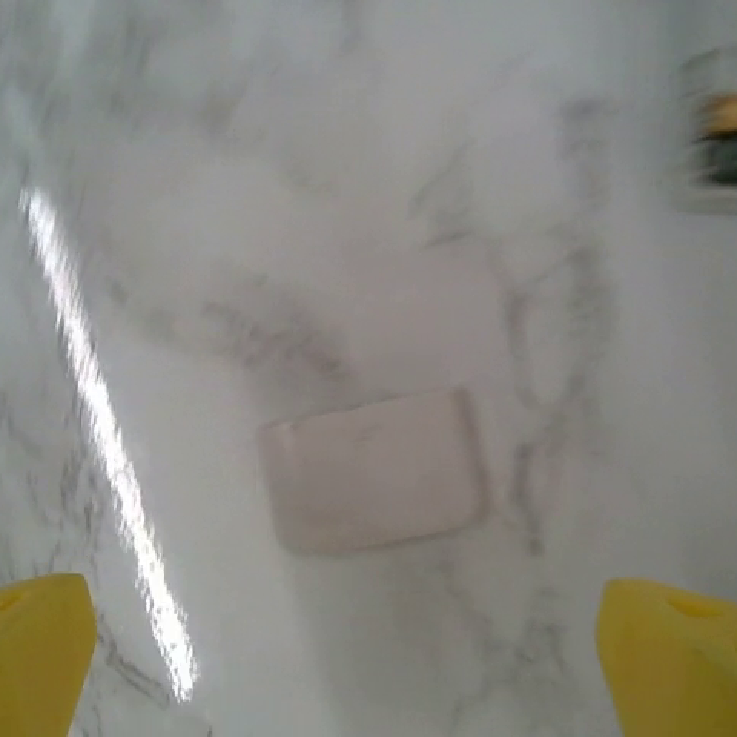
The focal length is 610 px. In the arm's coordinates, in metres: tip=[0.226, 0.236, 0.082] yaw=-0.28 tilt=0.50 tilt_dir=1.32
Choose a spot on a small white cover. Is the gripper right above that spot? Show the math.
Small white cover: pixel (373, 493)
Where the gripper would land: (351, 523)
Offset right in the image ≈ 0.006 m
Offset up in the image ≈ 0.008 m
Image right, in the arm's axes = (cos(yaw), sin(yaw)) = (cos(-0.28), sin(-0.28)) = (0.961, -0.276)
Image up, in the arm's axes = (-sin(yaw), cos(yaw)) = (0.276, 0.961)
Move = offset right * image right + offset up * image up = 0.006 * (0.961, -0.276) + 0.008 * (0.276, 0.961) = (0.008, 0.006) m
Target = tip + move = (0.226, 0.236) + (0.008, 0.006) = (0.234, 0.242) m
Length of the move = sqrt(0.008^2 + 0.006^2) = 0.010 m
Lined up (within 0.02 m)? 0.010 < 0.02, so yes
